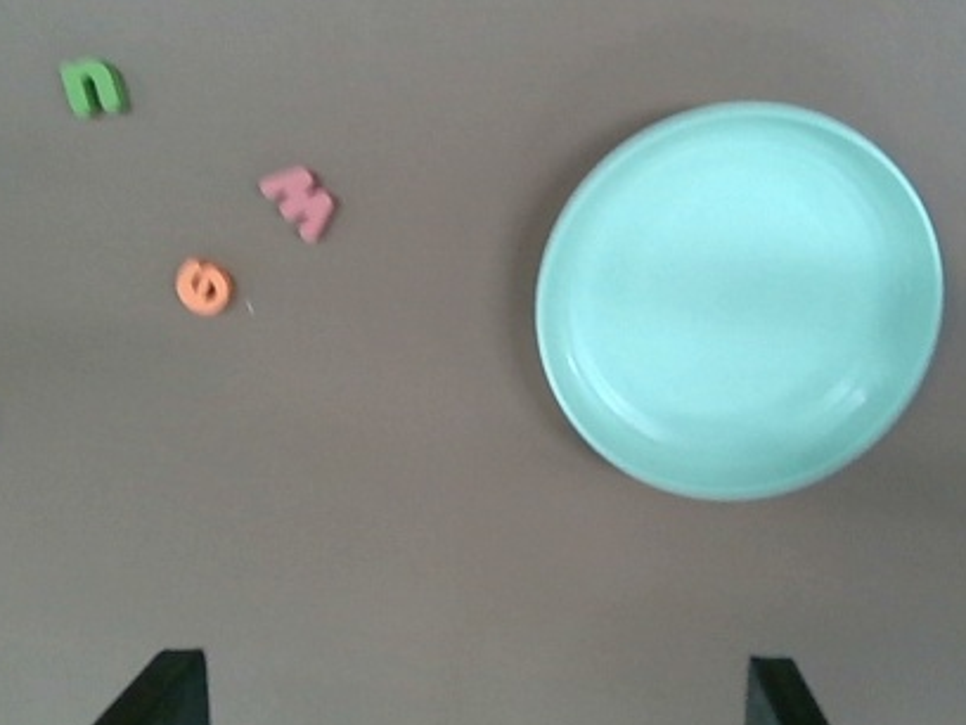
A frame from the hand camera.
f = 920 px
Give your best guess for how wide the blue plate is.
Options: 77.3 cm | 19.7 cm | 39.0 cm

19.7 cm

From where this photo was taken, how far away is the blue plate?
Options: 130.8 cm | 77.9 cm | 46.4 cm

46.4 cm

